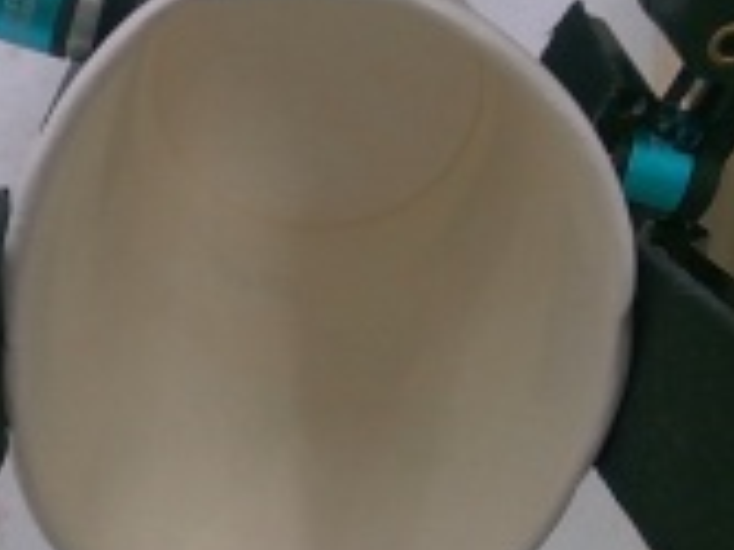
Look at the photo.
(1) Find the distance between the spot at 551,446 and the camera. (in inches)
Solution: 4.0
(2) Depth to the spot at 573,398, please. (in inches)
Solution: 3.9
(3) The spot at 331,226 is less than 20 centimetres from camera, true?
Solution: Yes.
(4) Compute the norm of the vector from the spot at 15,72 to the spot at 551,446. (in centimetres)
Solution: 17.7
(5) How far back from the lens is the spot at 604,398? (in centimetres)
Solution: 9.8
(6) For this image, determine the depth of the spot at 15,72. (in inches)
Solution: 8.9
